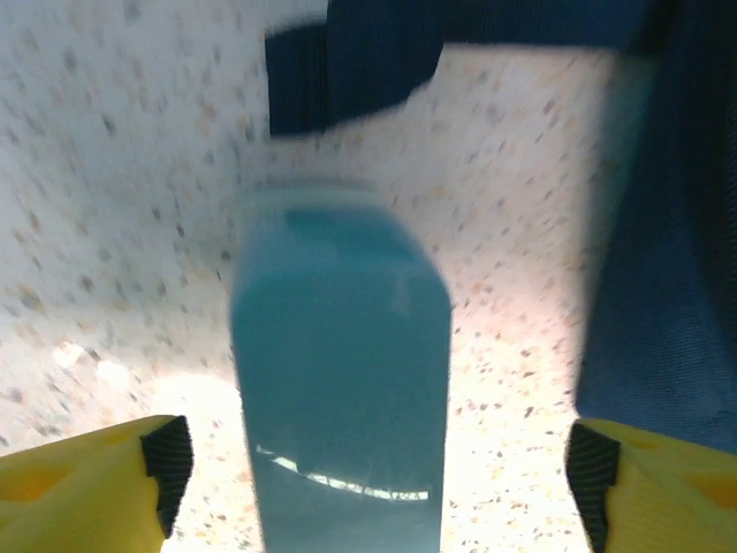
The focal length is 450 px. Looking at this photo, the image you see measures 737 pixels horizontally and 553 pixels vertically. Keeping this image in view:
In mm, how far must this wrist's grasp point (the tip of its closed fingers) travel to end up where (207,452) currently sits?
66

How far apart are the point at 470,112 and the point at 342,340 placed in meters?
0.087

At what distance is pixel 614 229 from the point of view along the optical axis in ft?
0.452

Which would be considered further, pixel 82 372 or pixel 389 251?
pixel 82 372

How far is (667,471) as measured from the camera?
6.7 centimetres

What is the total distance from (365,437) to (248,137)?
81 mm

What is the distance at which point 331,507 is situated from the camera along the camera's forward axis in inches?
2.98

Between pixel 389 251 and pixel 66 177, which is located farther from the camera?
pixel 66 177

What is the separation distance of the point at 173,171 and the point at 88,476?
7.4 cm

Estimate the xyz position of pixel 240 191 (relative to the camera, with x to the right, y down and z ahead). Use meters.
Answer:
(-0.034, -0.022, 0.117)

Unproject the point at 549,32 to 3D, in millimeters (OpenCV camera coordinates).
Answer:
(48, -64, 118)

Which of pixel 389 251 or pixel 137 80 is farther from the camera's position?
pixel 137 80

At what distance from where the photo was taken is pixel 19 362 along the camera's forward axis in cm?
11.7

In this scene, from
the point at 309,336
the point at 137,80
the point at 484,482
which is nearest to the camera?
the point at 309,336

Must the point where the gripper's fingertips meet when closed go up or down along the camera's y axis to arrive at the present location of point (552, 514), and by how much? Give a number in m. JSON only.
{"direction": "down", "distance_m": 0.054}

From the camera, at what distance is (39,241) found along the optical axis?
0.364 feet

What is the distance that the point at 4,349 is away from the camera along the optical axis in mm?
116

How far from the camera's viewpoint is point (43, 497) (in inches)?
2.42

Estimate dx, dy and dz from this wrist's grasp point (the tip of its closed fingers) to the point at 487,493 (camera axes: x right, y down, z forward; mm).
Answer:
(41, 42, 63)

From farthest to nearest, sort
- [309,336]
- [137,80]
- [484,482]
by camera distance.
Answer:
[484,482] > [137,80] > [309,336]

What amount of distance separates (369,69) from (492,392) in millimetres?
105

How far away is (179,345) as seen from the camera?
0.406 feet

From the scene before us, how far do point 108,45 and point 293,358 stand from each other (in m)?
0.092

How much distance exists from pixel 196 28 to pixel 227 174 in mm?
35

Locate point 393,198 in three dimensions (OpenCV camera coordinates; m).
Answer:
(0.007, -0.022, 0.125)

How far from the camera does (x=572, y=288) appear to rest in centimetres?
14.3

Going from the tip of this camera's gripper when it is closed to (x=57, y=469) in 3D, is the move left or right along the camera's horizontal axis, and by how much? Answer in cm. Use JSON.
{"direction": "left", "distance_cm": 5.2}
